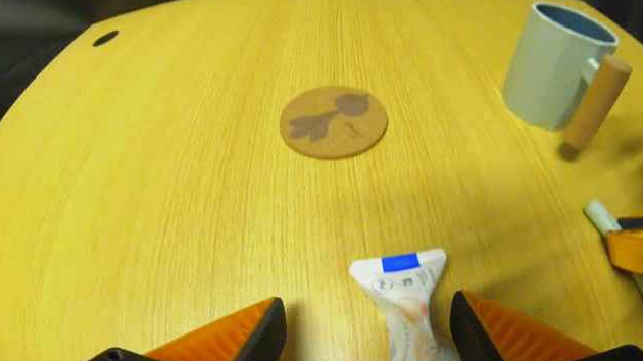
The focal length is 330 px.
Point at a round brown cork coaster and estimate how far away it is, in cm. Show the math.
Position in the image: (335, 116)
Endpoints: (280, 122), (386, 122)
Apparent size = 386 - 280 = 106 px
Actual size ≈ 7.8 cm
Depth = focal length * actual size / apparent size = 330 * 7.8 / 106 = 24.3 cm
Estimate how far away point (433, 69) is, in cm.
29.7
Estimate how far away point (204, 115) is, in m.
0.246
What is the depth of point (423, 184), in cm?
20.5
